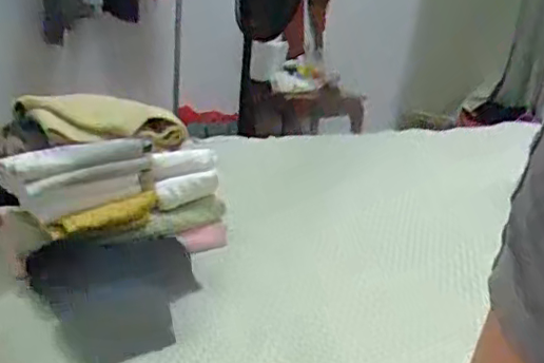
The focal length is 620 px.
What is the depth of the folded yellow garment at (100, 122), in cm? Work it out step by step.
Endpoints: (14, 115), (185, 125)
Physical span ≈ 28.9 cm
Apparent span = √((185 - 14)² + (125 - 115)²) = 171 px
Depth = focal length × physical span / apparent span = 620 × 28.9 / 171 = 104.8 cm
